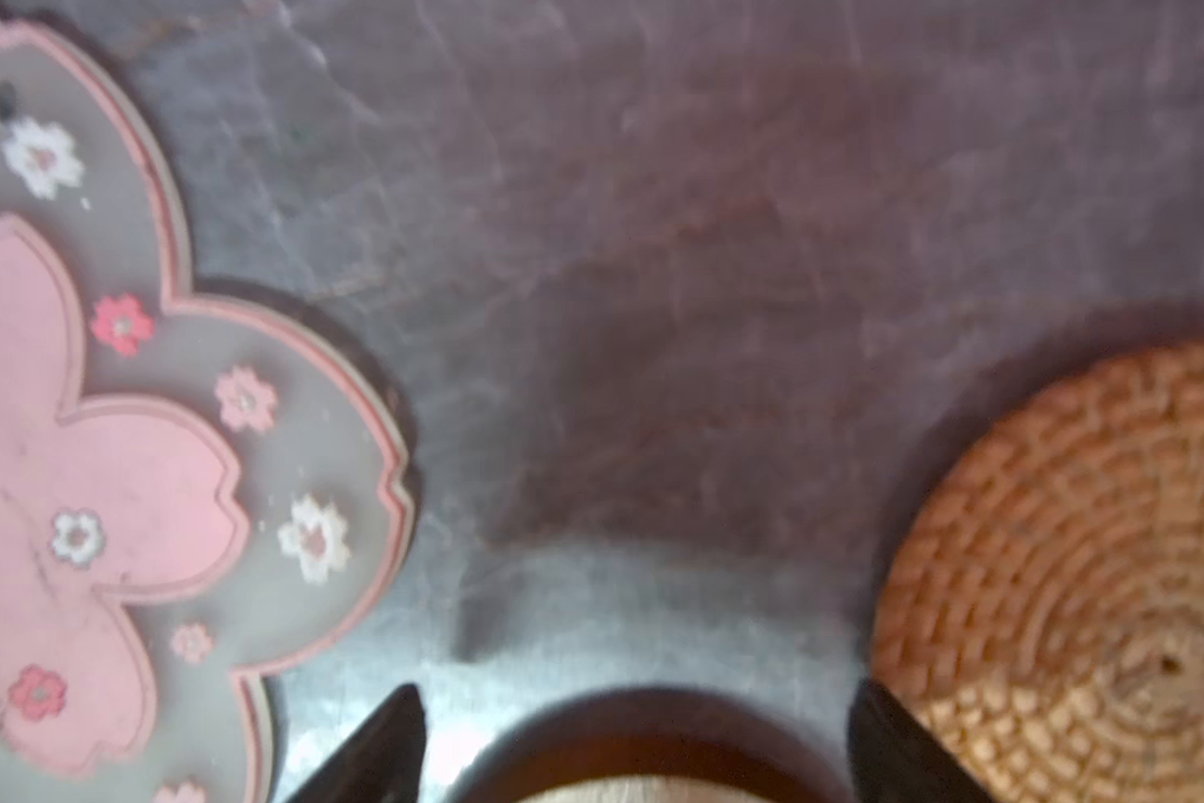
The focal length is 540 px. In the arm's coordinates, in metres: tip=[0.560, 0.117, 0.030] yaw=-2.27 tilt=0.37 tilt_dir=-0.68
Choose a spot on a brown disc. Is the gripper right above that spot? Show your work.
Brown disc: at (1147, 613)
Spot straight below the gripper: (632, 684)
Offset right in the image ≈ 0.093 m
Offset up in the image ≈ 0.017 m
Image right, in the arm's axes = (cos(yaw), sin(yaw)) = (cos(-2.27), sin(-2.27)) = (-0.644, -0.765)
Image up, in the arm's axes = (-sin(yaw), cos(yaw)) = (0.765, -0.644)
Move = offset right × image right + offset up × image up = 0.093 × (-0.644, -0.765) + 0.017 × (0.765, -0.644) = (-0.047, -0.082) m
Target = tip + move = (0.560, 0.117) + (-0.047, -0.082) = (0.513, 0.035) m
Distance to move = √((-0.047)² + (-0.082)²) = 0.095 m
Lined up (within 0.02 m)? 0.095 ≥ 0.02, so no
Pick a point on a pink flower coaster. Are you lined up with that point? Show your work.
Pink flower coaster: at (120, 549)
Spot straight below the gripper: (632, 684)
Offset right in the image ≈ -0.096 m
Offset up in the image ≈ 0.026 m
Image right, in the arm's axes = (cos(yaw), sin(yaw)) = (cos(-2.27), sin(-2.27)) = (-0.644, -0.765)
Image up, in the arm's axes = (-sin(yaw), cos(yaw)) = (0.765, -0.644)
Move = offset right × image right + offset up × image up = -0.096 × (-0.644, -0.765) + 0.026 × (0.765, -0.644) = (0.082, 0.057) m
Target = tip + move = (0.560, 0.117) + (0.082, 0.057) = (0.642, 0.174) m
Distance to move = √(0.082² + 0.057²) = 0.100 m
Lined up (within 0.02 m)? 0.100 ≥ 0.02, so no
